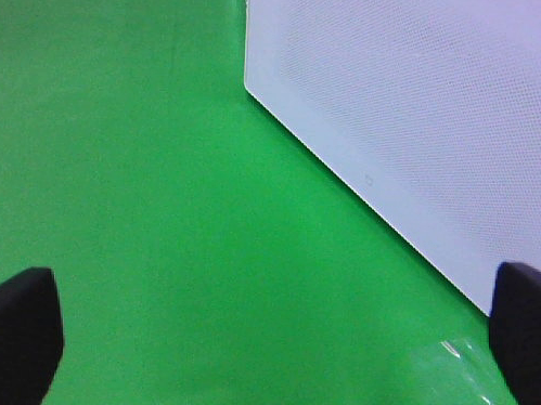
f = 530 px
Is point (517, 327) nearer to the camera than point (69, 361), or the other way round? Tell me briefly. Point (517, 327).
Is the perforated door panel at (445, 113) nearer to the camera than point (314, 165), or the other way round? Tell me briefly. The perforated door panel at (445, 113).
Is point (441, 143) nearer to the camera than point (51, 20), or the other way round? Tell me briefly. Point (441, 143).
